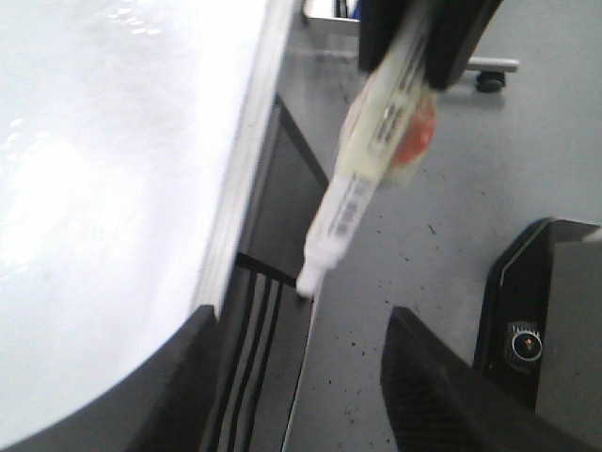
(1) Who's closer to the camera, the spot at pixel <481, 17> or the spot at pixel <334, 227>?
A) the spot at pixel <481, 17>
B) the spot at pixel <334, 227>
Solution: A)
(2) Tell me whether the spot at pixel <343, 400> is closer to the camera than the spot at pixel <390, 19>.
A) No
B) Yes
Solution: A)
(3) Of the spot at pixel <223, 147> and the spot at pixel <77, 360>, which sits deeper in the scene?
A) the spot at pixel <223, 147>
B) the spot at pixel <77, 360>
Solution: A)
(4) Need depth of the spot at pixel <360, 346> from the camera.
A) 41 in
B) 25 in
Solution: A)
